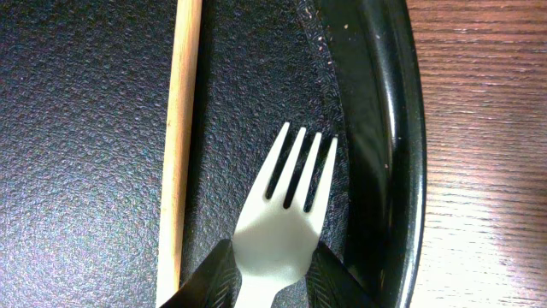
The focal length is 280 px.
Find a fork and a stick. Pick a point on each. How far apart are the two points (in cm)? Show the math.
Fork: pixel (286, 223), depth ≈ 8.9 cm
Stick: pixel (179, 146), depth ≈ 9.1 cm
Difference across the image ≈ 4.3 cm
Depth difference = 9.1 − 8.9 = 0.2 cm
Distance = √(difference across the image² + depth difference²) = √(4.3² + 0.2²) = 4.3 cm
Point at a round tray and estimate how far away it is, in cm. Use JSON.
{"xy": [402, 128], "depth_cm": 7.5}
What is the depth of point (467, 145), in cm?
8.7
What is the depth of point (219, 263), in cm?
7.3
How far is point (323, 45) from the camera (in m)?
0.082
